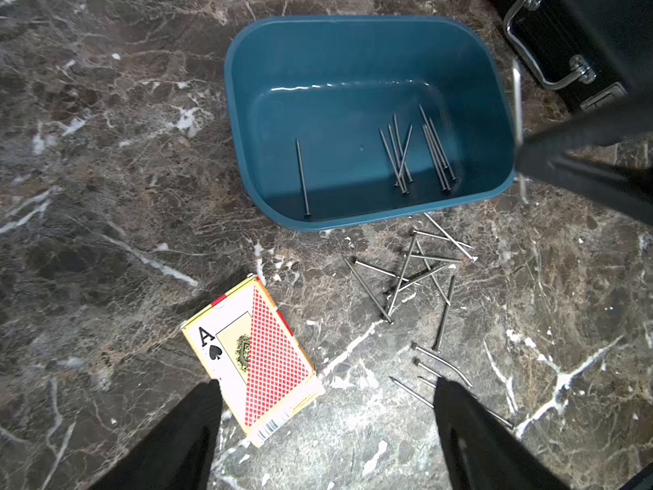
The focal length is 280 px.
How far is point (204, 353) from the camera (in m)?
0.208
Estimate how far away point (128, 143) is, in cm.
24.2
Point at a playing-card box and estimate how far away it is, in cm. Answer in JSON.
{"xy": [241, 339], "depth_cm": 21.6}
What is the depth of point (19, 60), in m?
0.234
